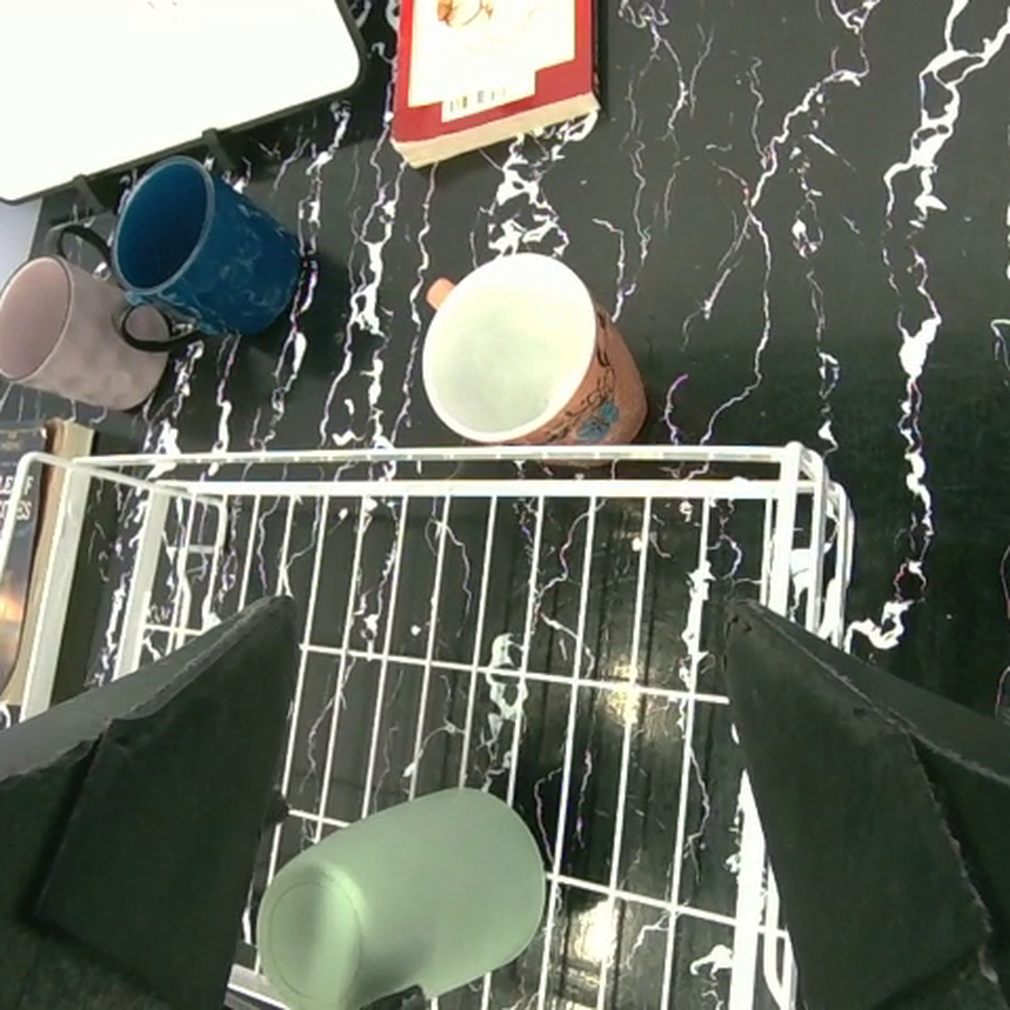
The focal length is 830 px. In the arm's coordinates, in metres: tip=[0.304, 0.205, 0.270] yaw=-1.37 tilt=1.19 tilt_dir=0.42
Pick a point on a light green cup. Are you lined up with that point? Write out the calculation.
Light green cup: at (423, 895)
Going straight down, the gripper lands at: (786, 684)
Offset right in the image ~ -0.109 m
Offset up in the image ~ -0.077 m
Image right, in the arm's axes = (cos(yaw), sin(yaw)) = (cos(-1.37), sin(-1.37)) = (0.199, -0.980)
Image up, in the arm's axes = (-sin(yaw), cos(yaw)) = (0.980, 0.199)
Move = offset right * image right + offset up * image up = -0.109 * (0.199, -0.980) + (-0.077) * (0.980, 0.199) = (-0.097, 0.091) m
Target = tip + move = (0.304, 0.205) + (-0.097, 0.091) = (0.207, 0.296) m
Distance to move = sqrt((-0.097)**2 + 0.091**2) = 0.133 m
Lined up (within 0.02 m)? 0.133 >= 0.02, so no
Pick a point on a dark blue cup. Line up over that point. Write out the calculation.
Dark blue cup: at (198, 253)
Going straight down, the gripper lands at: (786, 684)
Offset right in the image ~ -0.292 m
Offset up in the image ~ 0.253 m
Image right, in the arm's axes = (cos(yaw), sin(yaw)) = (cos(-1.37), sin(-1.37)) = (0.199, -0.980)
Image up, in the arm's axes = (-sin(yaw), cos(yaw)) = (0.980, 0.199)
Move = offset right * image right + offset up * image up = -0.292 * (0.199, -0.980) + 0.253 * (0.980, 0.199) = (0.190, 0.337) m
Target = tip + move = (0.304, 0.205) + (0.190, 0.337) = (0.494, 0.542) m
Distance to move = sqrt(0.190**2 + 0.337**2) = 0.387 m
Lined up to begin with (within 0.02 m)? 0.387 >= 0.02, so no
